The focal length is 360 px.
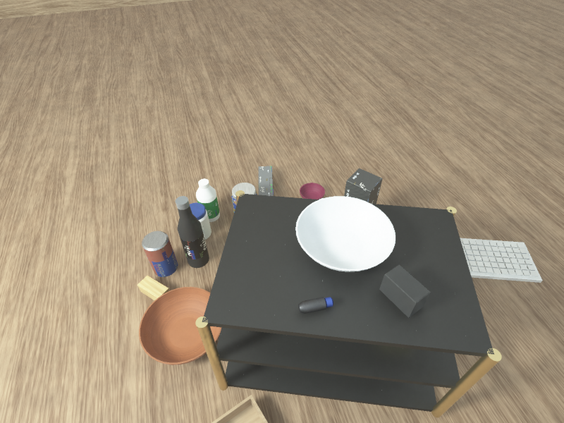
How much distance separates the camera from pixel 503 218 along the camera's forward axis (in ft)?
3.665

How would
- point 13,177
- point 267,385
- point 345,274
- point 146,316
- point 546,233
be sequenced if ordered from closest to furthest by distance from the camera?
point 345,274 < point 267,385 < point 146,316 < point 546,233 < point 13,177

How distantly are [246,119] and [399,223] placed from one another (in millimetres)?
991

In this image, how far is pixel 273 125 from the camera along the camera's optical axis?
1498 mm

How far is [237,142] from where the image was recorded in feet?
4.627

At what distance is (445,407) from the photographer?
686 mm

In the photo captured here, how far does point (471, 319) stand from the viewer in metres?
0.573

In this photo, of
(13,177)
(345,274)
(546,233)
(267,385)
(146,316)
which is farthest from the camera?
(13,177)

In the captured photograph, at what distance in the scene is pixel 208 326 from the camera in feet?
1.892

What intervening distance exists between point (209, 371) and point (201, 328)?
29.1 centimetres

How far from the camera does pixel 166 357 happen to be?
801mm

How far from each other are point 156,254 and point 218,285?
346 millimetres

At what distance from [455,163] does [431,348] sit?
3.124 ft

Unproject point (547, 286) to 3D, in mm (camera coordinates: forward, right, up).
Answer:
(946, 699, -198)

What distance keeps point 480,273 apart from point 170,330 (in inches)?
31.98

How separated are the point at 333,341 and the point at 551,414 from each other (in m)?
0.484

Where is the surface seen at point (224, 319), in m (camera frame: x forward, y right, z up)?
(0.575, -0.092, -0.173)

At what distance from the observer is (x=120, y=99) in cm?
165.9

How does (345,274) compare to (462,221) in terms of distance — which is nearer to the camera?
(345,274)

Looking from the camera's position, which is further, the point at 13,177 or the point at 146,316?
the point at 13,177

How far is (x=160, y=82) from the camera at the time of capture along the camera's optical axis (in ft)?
5.824

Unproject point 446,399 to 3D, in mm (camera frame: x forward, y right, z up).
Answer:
(670, 307, -351)

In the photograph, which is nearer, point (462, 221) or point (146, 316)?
point (146, 316)
